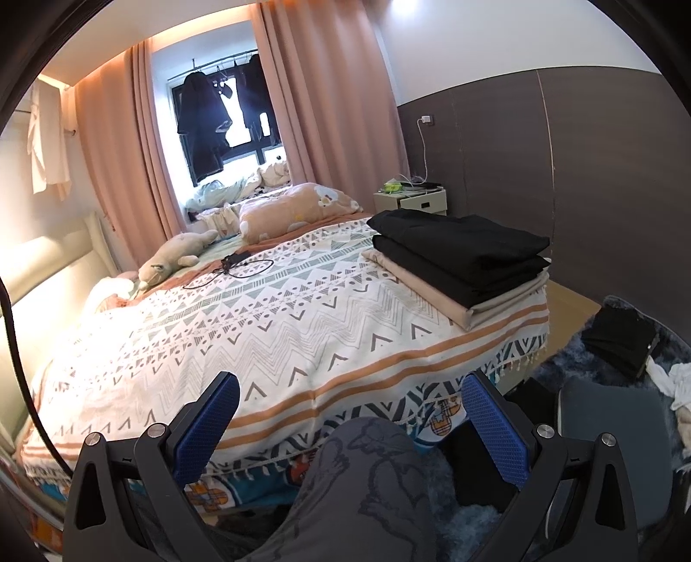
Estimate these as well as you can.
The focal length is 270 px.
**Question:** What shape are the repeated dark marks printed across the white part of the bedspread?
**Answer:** V-shaped chevrons

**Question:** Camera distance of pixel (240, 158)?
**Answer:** 225.9 centimeters

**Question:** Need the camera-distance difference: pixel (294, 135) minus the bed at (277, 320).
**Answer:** 100.5 centimeters

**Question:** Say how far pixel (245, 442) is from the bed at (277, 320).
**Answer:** 28.5 centimeters

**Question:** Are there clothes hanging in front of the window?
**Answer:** Yes, dark clothes are hanging in front of the window.

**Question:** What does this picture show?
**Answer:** A bedroom with a patterned bedspread, folded cloth and soft toys on the bed, pink curtains by a window, and two gripper jaws in the foreground.

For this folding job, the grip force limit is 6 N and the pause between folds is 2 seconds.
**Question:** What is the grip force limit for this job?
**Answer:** The grip force limit is 6 N.

